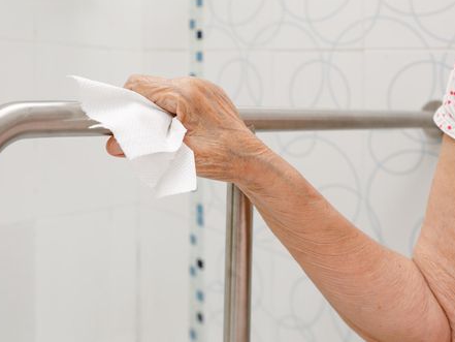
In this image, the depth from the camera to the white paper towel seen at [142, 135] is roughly 66.4cm.
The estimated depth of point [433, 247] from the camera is 90.7cm.
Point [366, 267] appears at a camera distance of 85.9cm.
